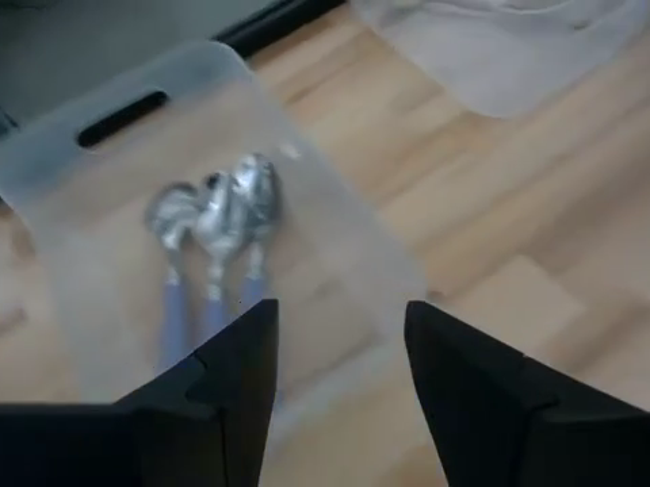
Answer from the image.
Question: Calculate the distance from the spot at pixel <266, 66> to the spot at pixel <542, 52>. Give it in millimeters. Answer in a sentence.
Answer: The spot at pixel <266, 66> and the spot at pixel <542, 52> are 200 mm apart.

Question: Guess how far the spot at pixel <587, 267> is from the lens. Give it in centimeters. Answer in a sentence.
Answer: Measured from the camera, the spot at pixel <587, 267> is 23.4 cm away.

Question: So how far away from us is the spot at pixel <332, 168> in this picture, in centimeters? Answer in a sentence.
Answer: Along the camera's viewing axis, the spot at pixel <332, 168> is 28.4 cm out.

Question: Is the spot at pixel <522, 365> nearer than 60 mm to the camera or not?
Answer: No

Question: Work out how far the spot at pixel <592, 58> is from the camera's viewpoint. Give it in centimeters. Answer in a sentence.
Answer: The spot at pixel <592, 58> sits 30.4 cm from the camera.

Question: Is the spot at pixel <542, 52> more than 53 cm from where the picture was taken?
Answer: No

